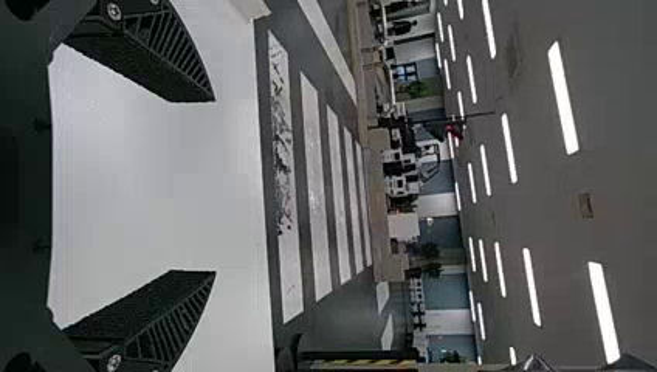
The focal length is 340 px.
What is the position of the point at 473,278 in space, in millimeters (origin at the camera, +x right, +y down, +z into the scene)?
(4986, 3350, 11977)

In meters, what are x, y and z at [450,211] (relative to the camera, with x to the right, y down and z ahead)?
(4.726, 1.099, 13.660)

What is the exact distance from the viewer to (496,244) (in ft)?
26.107

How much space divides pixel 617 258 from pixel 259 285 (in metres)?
3.681

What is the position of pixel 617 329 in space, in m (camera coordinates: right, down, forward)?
(2.674, 1.367, 3.150)

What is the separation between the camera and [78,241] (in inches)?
10.80

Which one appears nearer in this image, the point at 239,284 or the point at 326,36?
the point at 239,284

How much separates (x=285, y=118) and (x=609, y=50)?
2.816m

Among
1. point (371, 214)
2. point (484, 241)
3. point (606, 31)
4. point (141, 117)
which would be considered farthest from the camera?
point (484, 241)

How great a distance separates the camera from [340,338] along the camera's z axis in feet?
11.977

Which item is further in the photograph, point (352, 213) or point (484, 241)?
point (484, 241)

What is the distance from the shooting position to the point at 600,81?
3.017 metres

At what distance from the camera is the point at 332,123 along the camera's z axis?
4.427 m

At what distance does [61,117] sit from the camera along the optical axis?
27.3 cm

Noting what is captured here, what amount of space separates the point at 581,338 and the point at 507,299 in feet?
11.877

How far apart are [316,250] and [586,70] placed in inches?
122.78

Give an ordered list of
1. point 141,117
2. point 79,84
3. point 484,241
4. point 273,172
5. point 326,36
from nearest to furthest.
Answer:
point 79,84, point 141,117, point 273,172, point 326,36, point 484,241

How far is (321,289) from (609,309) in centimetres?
279.7

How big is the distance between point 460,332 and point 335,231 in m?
11.120

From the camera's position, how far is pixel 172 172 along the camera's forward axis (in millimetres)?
390

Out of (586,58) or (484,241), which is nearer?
(586,58)

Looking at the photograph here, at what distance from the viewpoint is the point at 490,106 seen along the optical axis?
709.3 cm

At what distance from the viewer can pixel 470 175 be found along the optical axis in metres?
10.257
